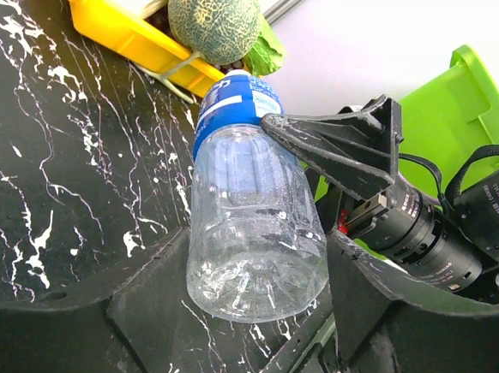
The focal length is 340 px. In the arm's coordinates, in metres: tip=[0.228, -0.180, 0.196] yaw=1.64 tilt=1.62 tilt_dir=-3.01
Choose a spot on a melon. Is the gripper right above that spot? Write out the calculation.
Melon: at (213, 20)
Spot straight below the gripper: (255, 238)
Offset right in the image ≈ -0.025 m
Offset up in the image ≈ 0.331 m
Image right, in the arm's axes = (cos(yaw), sin(yaw)) = (cos(1.64), sin(1.64)) = (-0.069, 0.998)
Image up, in the arm's axes = (-sin(yaw), cos(yaw)) = (-0.998, -0.069)
Move = offset right × image right + offset up × image up = -0.025 × (-0.069, 0.998) + 0.331 × (-0.998, -0.069) = (-0.329, -0.048) m
Target = tip + move = (0.228, -0.180) + (-0.329, -0.048) = (-0.101, -0.228) m
Length of the move = √((-0.329)² + (-0.048)²) = 0.332 m
Lined up (within 0.02 m)? 0.332 ≥ 0.02, so no
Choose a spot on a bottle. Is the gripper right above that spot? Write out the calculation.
Bottle: at (257, 264)
Spot straight below the gripper: (255, 238)
Offset right in the image ≈ -0.006 m
Offset up in the image ≈ -0.020 m
Image right, in the arm's axes = (cos(yaw), sin(yaw)) = (cos(1.64), sin(1.64)) = (-0.069, 0.998)
Image up, in the arm's axes = (-sin(yaw), cos(yaw)) = (-0.998, -0.069)
Move = offset right × image right + offset up × image up = -0.006 × (-0.069, 0.998) + (-0.020) × (-0.998, -0.069) = (0.020, -0.005) m
Target = tip + move = (0.228, -0.180) + (0.020, -0.005) = (0.248, -0.185) m
Length of the move = √(0.020² + (-0.005)²) = 0.021 m
Lined up (within 0.02 m)? 0.021 ≥ 0.02, so no
